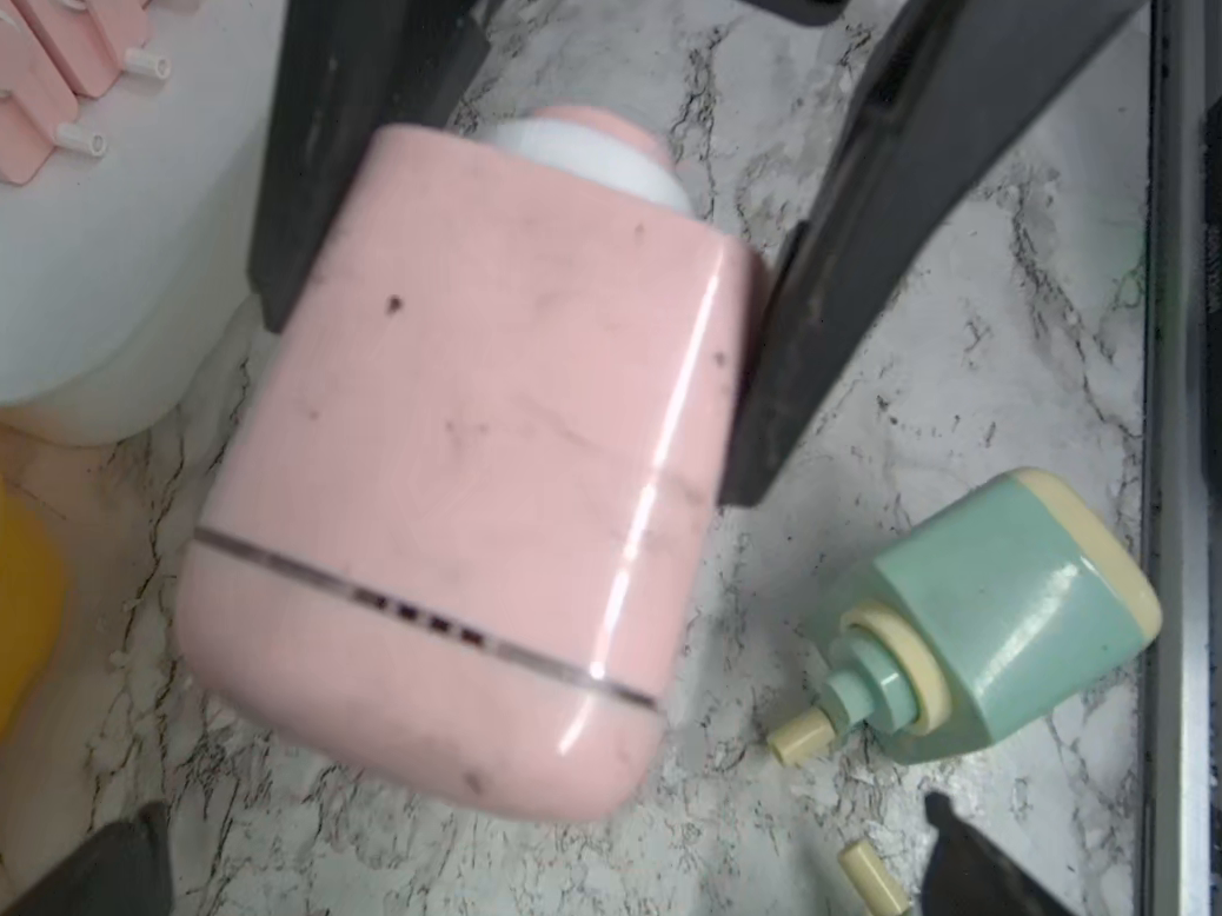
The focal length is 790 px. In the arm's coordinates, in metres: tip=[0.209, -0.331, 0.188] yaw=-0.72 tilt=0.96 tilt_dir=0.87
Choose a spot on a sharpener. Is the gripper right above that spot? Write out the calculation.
Sharpener: pixel (470, 489)
Spot straight below the gripper: (523, 856)
Offset right in the picture ≈ -0.005 m
Offset up in the picture ≈ 0.032 m
Picture right, in the arm's axes = (cos(yaw), sin(yaw)) = (cos(-0.72), sin(-0.72)) = (0.752, -0.659)
Picture up, in the arm's axes = (-sin(yaw), cos(yaw)) = (0.659, 0.752)
Move = offset right × picture right + offset up × picture up = -0.005 × (0.752, -0.659) + 0.032 × (0.659, 0.752) = (0.017, 0.027) m
New position = tip + move = (0.209, -0.331) + (0.017, 0.027) = (0.226, -0.304) m
Distance to move = √(0.017² + 0.027²) = 0.032 m
Lined up (within 0.02 m)? 0.032 ≥ 0.02, so no
